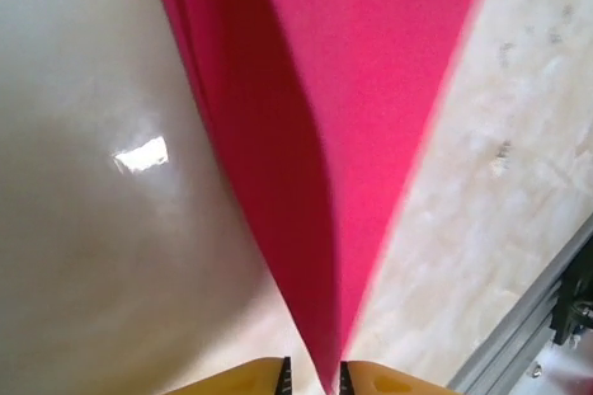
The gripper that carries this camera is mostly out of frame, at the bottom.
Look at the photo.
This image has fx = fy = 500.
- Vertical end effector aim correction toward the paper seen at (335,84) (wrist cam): up
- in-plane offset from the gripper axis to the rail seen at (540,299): 5.2 in right and 4.3 in down
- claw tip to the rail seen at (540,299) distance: 9.5 in
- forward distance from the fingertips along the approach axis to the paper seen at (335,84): 0.7 in
